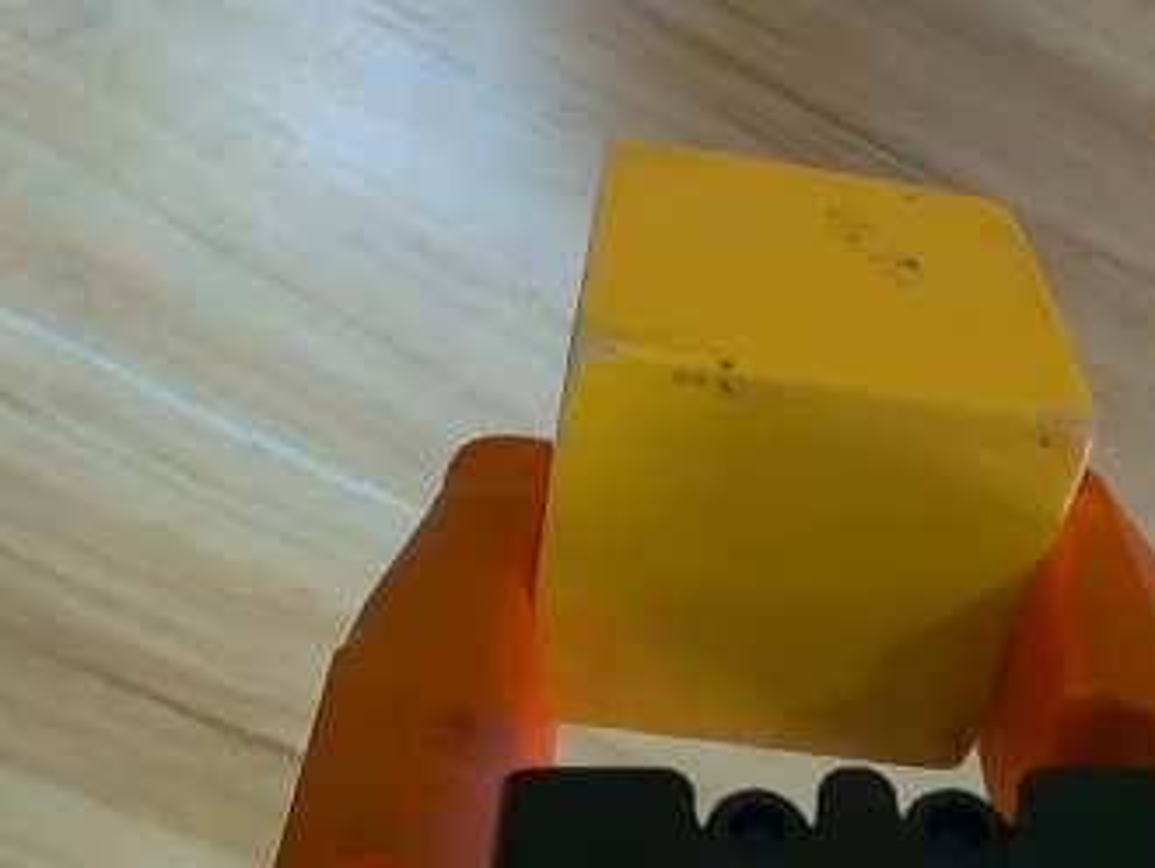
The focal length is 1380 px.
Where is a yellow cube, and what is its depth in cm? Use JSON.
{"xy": [820, 460], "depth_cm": 10.8}
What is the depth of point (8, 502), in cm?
24.2
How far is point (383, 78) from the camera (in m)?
0.21
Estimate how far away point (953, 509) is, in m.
0.11
